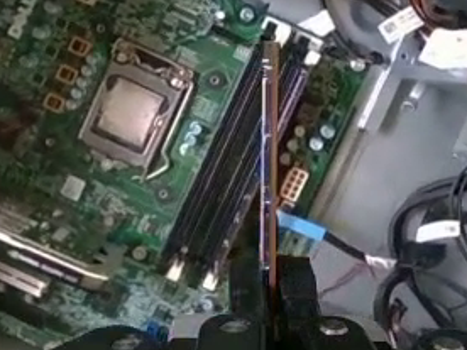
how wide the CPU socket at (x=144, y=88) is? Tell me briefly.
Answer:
Maybe 0.049 metres.
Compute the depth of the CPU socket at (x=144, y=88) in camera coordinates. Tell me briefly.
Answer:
Roughly 0.396 metres from the viewpoint.
